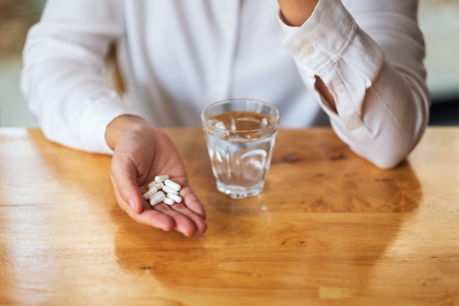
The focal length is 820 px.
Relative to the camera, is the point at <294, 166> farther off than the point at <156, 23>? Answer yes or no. no
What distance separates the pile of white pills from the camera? approx. 822 mm
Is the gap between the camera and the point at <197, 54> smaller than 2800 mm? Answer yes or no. yes
